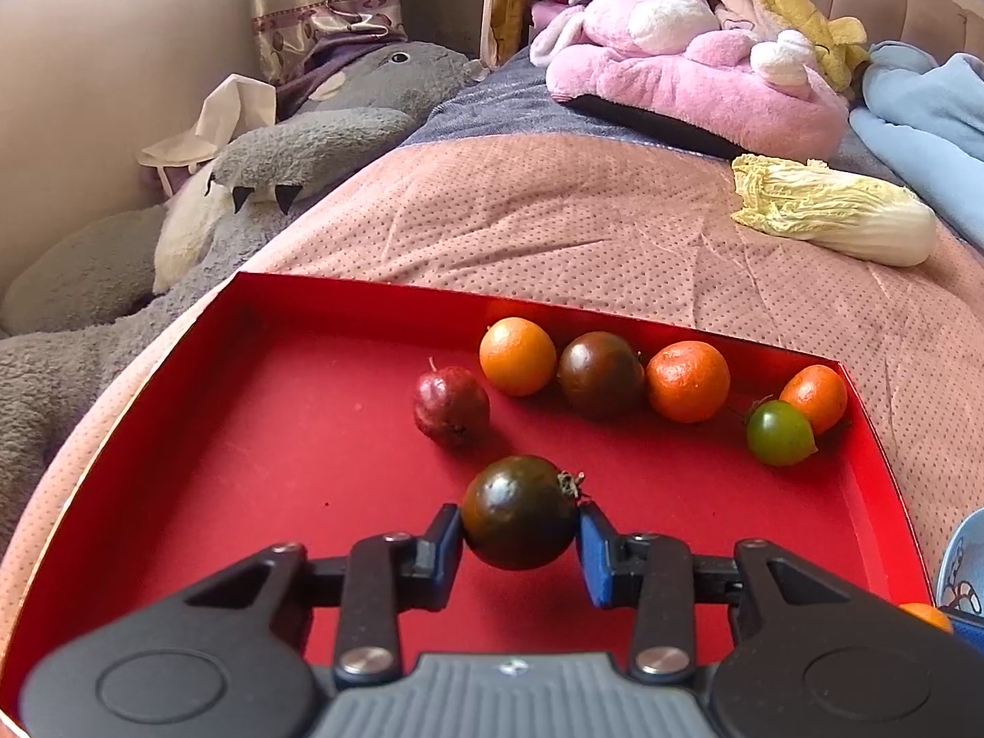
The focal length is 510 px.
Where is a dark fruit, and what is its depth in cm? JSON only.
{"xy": [521, 515], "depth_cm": 13.3}
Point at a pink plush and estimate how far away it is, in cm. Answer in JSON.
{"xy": [642, 48], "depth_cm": 47.4}
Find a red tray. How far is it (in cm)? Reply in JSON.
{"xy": [271, 429], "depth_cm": 20.6}
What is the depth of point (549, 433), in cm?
22.2
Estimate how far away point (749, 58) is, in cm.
42.4
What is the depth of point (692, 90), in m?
0.432
